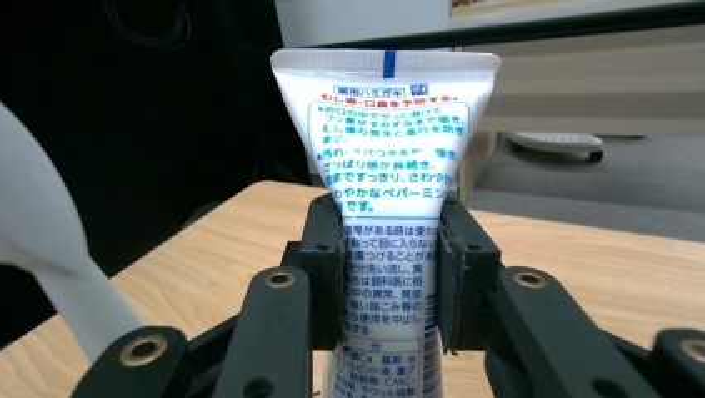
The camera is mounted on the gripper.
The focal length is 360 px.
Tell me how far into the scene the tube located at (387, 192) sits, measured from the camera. Approximately 3.5 inches.
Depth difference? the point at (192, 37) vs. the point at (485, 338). Approximately 44.1 inches.
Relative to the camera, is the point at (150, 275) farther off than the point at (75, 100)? No.
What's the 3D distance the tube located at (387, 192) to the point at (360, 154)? Approximately 0.5 inches.
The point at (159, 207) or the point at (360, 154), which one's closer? The point at (360, 154).
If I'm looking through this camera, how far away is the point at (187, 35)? Approximately 46.6 inches.
